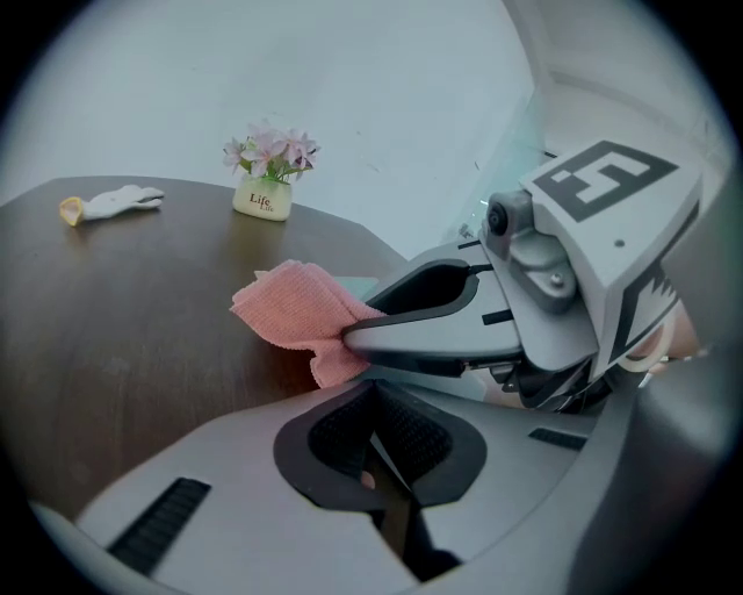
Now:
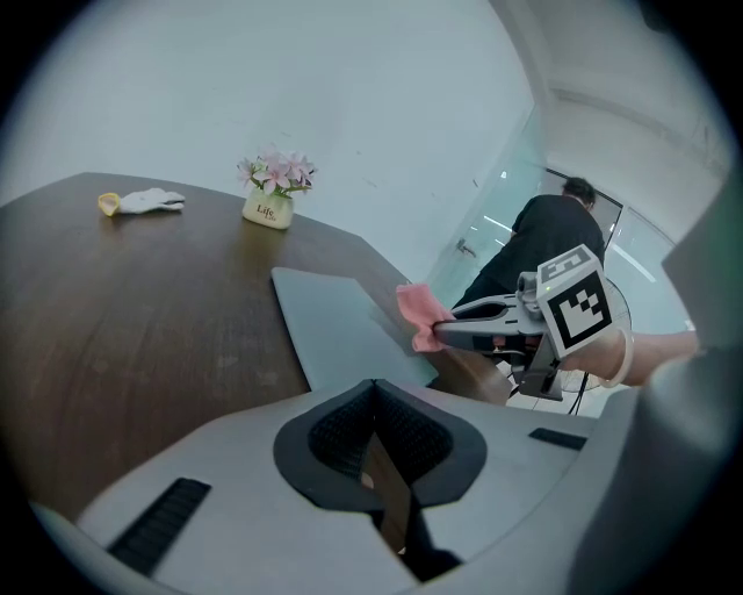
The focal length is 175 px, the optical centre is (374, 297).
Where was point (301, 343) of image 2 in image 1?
hidden
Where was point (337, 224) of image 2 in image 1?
[336, 212]
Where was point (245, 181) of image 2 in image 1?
[234, 167]
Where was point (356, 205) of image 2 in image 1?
[357, 190]
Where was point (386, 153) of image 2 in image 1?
[387, 134]
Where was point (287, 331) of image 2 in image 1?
hidden
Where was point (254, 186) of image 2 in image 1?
[244, 172]
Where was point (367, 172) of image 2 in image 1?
[367, 154]
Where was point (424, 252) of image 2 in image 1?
[426, 239]
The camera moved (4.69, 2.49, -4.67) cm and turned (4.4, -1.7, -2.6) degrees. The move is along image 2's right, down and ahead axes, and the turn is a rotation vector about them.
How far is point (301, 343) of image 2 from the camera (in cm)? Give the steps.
Match in image 1: hidden, so can't triangulate
Depth by eye ≈ 16.0 cm
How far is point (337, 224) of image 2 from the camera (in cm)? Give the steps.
Match in image 1: (336, 212)
Lens distortion: small
Without the rotation = (336, 212) rotated by (-4.4, 1.7, 2.6) degrees = (346, 227)
Disparity in x = 346 − 337 = 9 px, too small to triangulate
Depth by eye ≈ 75.5 cm
